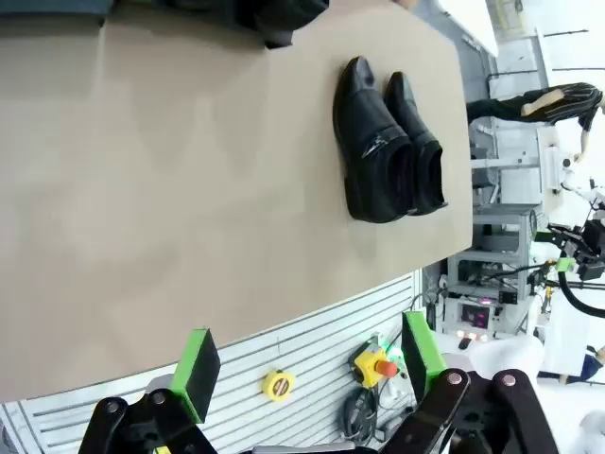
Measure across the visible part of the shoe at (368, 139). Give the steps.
Actual span ≈ 10.6 cm
Endpoints: (338, 145), (405, 134)
Span in pixels = sqrt((405 - 338)^2 + (145 - 134)^2) = 68 px
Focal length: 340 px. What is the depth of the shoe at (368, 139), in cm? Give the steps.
Depth = focal length * actual span / span in pixels = 340 * 10.6 / 68 = 53.0 cm
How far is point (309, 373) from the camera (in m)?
0.704
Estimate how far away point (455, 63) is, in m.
0.814
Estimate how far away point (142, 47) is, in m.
0.318
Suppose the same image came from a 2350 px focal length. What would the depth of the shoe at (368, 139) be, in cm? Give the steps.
Depth = focal length * actual span / span in pixels = 2350 * 10.6 / 68 = 366.3 cm
